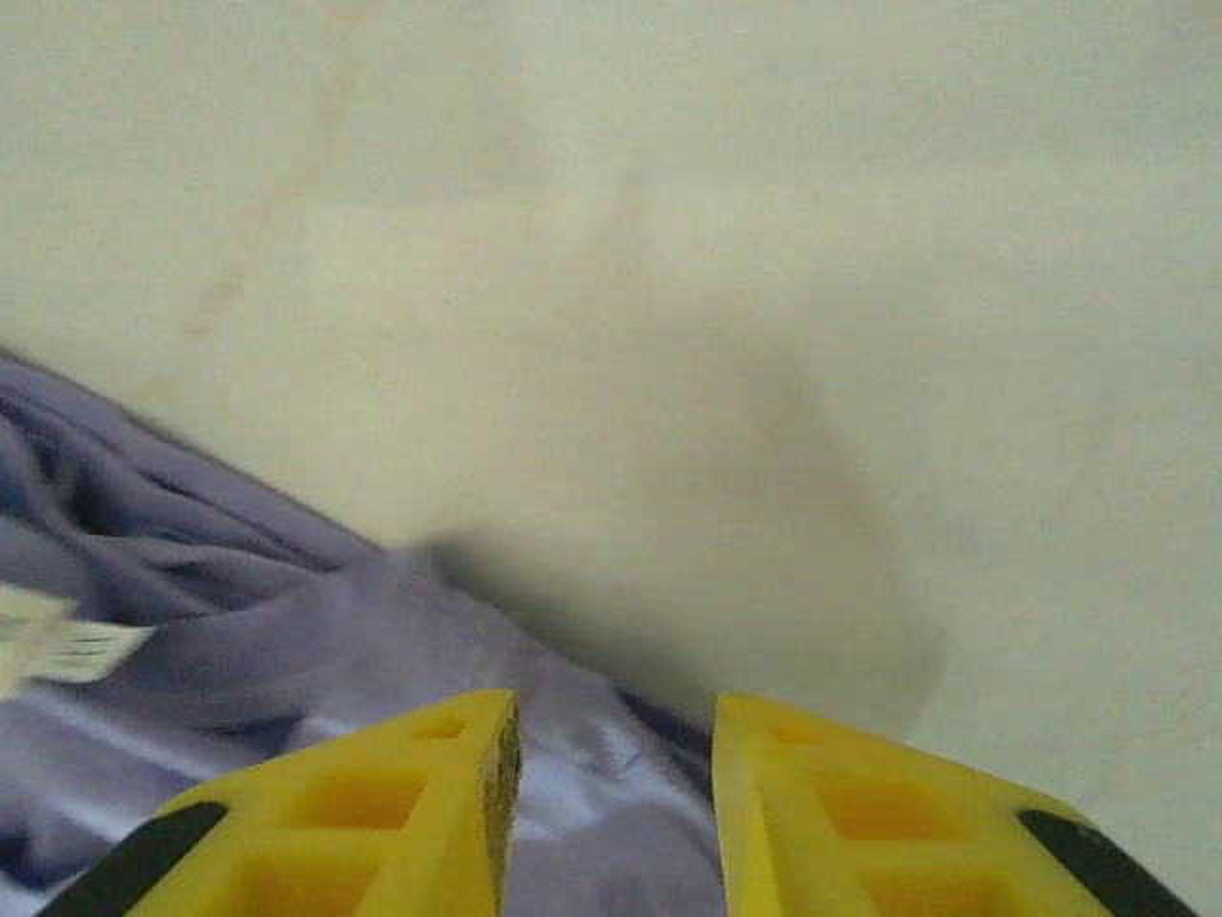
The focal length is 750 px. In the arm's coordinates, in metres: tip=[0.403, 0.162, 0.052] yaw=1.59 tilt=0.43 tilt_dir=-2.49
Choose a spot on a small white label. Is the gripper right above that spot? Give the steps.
Small white label: pixel (58, 652)
Where the gripper would land: (671, 630)
Offset right in the image ≈ -0.107 m
Offset up in the image ≈ -0.007 m
Image right, in the arm's axes = (cos(yaw), sin(yaw)) = (cos(1.59), sin(1.59)) = (-0.019, 1.000)
Image up, in the arm's axes = (-sin(yaw), cos(yaw)) = (-1.000, -0.019)
Move = offset right · image right + offset up · image up = -0.107 · (-0.019, 1.000) + (-0.007) · (-1.000, -0.019) = (0.009, -0.107) m
Target = tip + move = (0.403, 0.162) + (0.009, -0.107) = (0.412, 0.055) m
Distance to move = √(0.009² + (-0.107)²) = 0.107 m
Lined up (within 0.02 m)? 0.107 ≥ 0.02, so no
